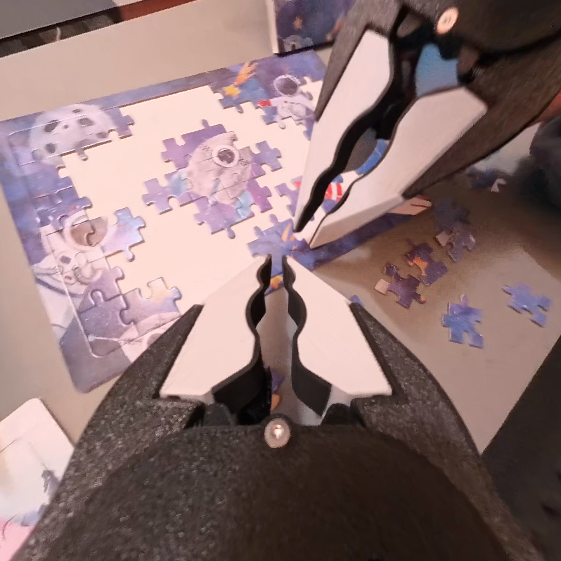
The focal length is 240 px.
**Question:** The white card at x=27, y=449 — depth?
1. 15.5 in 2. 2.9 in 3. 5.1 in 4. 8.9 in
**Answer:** 3. 5.1 in

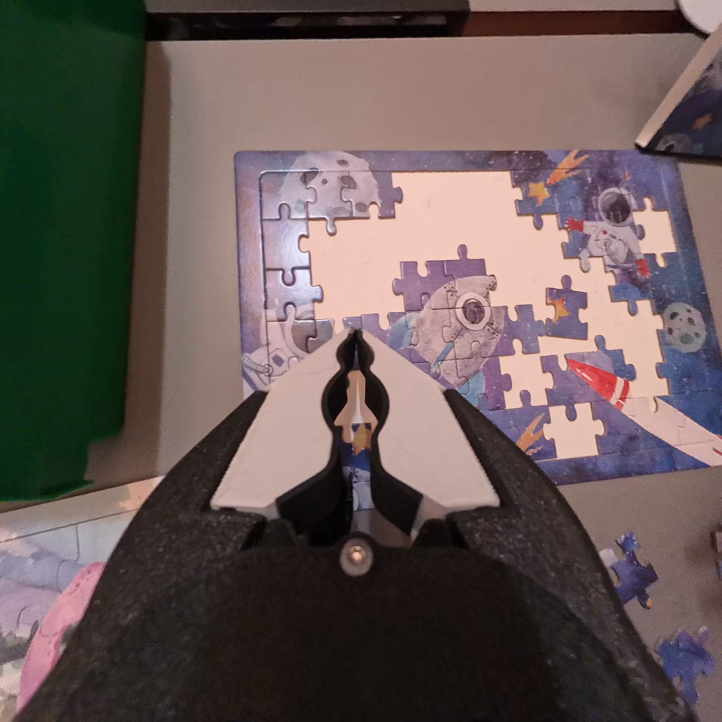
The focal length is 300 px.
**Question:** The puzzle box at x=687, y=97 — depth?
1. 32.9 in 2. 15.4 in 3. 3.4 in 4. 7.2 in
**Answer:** 4. 7.2 in

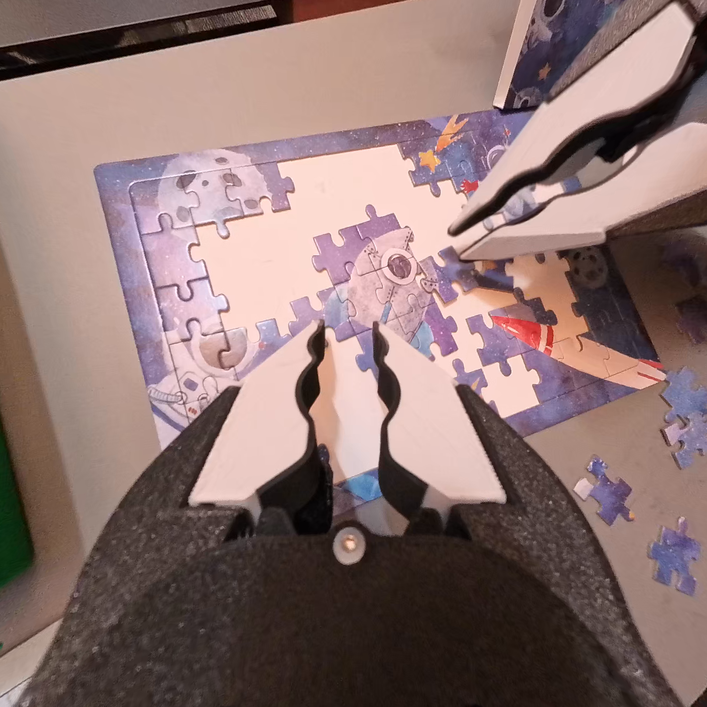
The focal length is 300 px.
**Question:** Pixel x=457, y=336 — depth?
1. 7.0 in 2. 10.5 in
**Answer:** 1. 7.0 in

